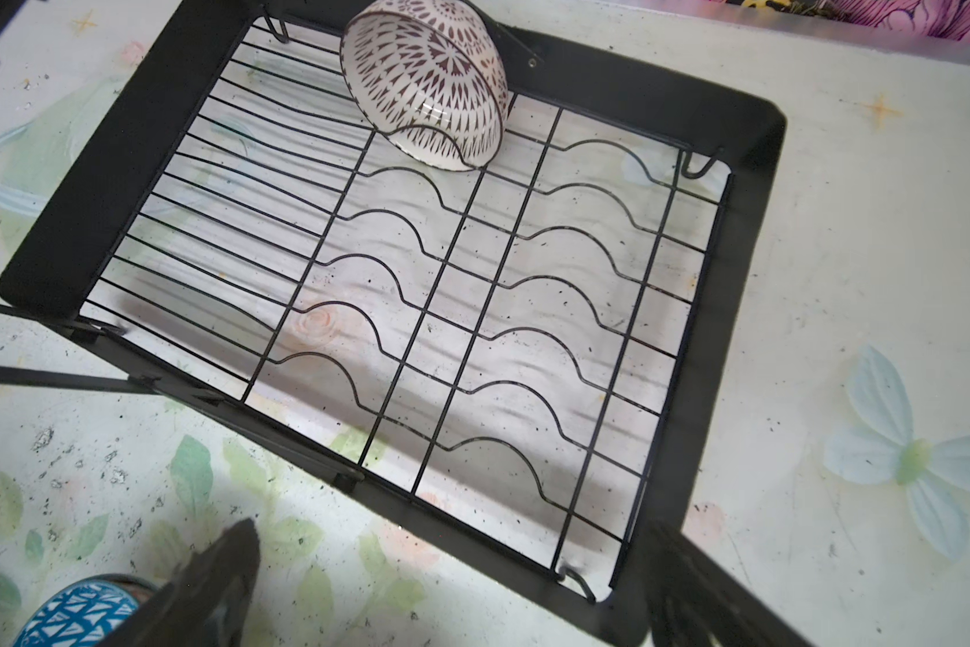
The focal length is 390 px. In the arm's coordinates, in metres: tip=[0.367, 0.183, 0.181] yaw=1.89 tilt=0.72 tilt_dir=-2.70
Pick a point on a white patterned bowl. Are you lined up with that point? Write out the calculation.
White patterned bowl: pixel (420, 57)
Spot straight below the gripper: (473, 468)
Offset right in the picture ~ -0.029 m
Offset up in the picture ~ 0.260 m
Picture right, in the arm's axes = (cos(yaw), sin(yaw)) = (cos(1.89), sin(1.89)) = (-0.314, 0.949)
Picture up, in the arm's axes = (-sin(yaw), cos(yaw)) = (-0.949, -0.314)
Move = offset right * picture right + offset up * picture up = -0.029 * (-0.314, 0.949) + 0.260 * (-0.949, -0.314) = (-0.238, -0.109) m
Target = tip + move = (0.367, 0.183) + (-0.238, -0.109) = (0.129, 0.074) m
Distance to move = sqrt((-0.238)**2 + (-0.109)**2) = 0.262 m
Lined up (within 0.02 m)? 0.262 >= 0.02, so no
